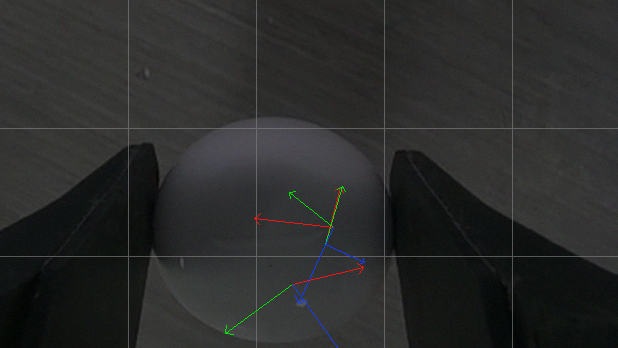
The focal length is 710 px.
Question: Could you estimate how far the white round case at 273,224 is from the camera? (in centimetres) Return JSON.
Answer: {"answer_cm": 13.4}

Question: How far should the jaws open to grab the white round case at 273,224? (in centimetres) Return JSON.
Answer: {"answer_cm": 4.7}

